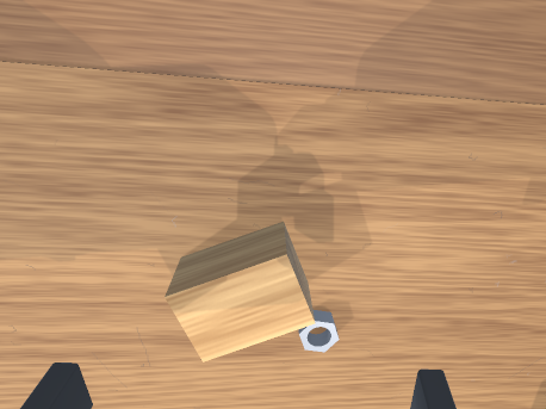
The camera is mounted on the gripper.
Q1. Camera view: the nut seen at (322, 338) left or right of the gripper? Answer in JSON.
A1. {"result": "right"}

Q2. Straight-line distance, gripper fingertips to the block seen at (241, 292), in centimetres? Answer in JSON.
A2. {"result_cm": 3.4}

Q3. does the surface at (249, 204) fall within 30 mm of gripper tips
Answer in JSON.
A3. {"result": false}

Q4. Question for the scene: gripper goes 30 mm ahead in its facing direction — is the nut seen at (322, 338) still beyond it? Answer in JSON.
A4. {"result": true}

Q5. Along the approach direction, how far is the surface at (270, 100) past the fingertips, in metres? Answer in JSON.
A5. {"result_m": 0.068}

